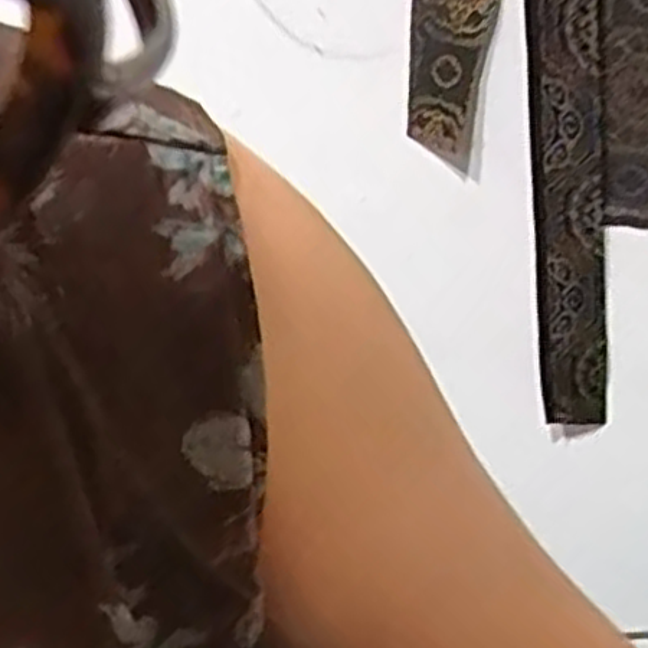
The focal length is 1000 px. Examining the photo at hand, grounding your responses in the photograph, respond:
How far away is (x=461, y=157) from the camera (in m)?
0.546

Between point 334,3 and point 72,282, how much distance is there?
37.1 centimetres

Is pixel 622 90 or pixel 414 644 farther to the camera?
pixel 622 90

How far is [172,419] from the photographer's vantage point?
0.748ft

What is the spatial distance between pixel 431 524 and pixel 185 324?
132 millimetres

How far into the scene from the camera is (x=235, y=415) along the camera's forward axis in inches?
9.02

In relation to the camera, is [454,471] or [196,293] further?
[454,471]

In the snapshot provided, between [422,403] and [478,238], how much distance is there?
0.269 meters

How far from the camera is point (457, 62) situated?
0.523 meters

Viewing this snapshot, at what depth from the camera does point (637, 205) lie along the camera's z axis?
522 mm

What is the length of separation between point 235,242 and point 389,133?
34.1 centimetres

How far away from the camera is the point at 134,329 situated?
0.736 ft

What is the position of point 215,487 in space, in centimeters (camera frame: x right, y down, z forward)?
(-2.5, 3.8, 23.3)

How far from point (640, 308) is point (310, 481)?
287 mm

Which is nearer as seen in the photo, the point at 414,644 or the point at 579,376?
the point at 414,644

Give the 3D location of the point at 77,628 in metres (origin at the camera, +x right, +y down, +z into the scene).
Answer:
(-0.055, 0.067, 0.222)

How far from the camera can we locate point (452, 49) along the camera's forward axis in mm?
522

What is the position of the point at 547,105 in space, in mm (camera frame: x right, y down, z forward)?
(115, -112, 510)

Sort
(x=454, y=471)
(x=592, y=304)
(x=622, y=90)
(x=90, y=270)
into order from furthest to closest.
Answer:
(x=592, y=304) > (x=622, y=90) > (x=454, y=471) > (x=90, y=270)

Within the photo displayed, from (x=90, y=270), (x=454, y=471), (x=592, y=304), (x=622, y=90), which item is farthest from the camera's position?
(x=592, y=304)

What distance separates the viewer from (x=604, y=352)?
56.8 centimetres

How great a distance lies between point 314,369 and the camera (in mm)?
311

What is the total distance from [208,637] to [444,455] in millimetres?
100
